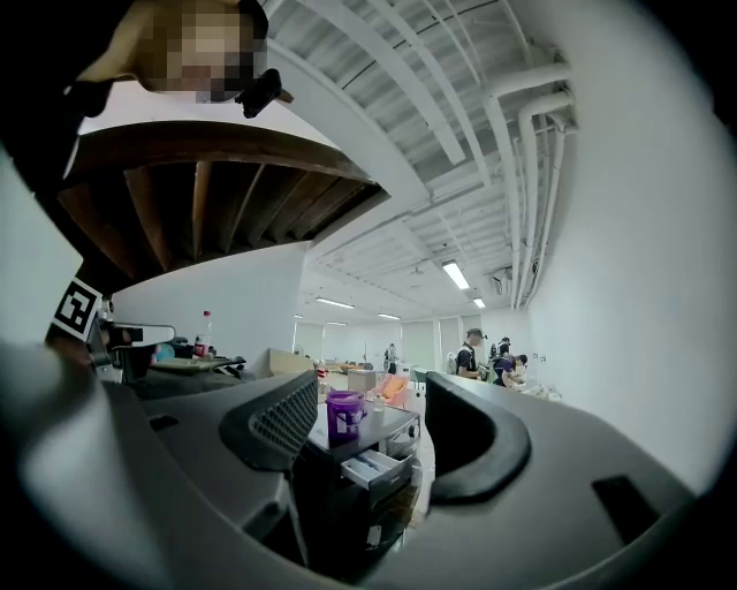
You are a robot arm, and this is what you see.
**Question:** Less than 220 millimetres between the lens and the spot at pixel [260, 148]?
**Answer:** no

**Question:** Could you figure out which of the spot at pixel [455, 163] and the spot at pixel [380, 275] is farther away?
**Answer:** spot at pixel [380, 275]

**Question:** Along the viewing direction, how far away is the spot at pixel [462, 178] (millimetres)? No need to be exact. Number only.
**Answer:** 1084

